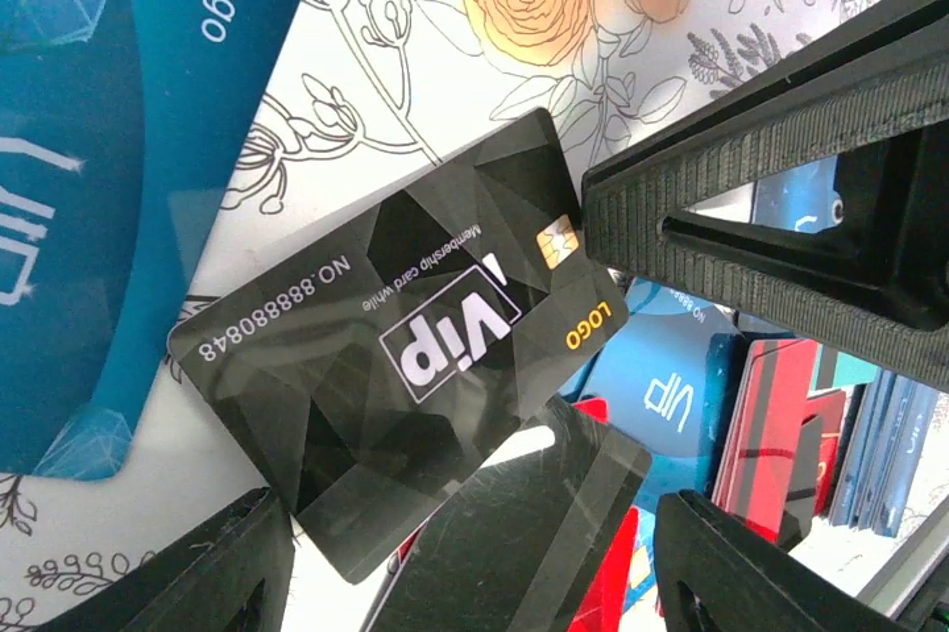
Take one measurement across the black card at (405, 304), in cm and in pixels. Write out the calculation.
Real size ≈ 5.2 cm
Edge pixels: (351, 220), (496, 445)
Apparent size = √((496 − 351)² + (445 − 220)²) = 268 px
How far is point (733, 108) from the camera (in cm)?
11.0
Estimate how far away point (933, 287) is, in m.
0.101
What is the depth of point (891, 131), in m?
0.089
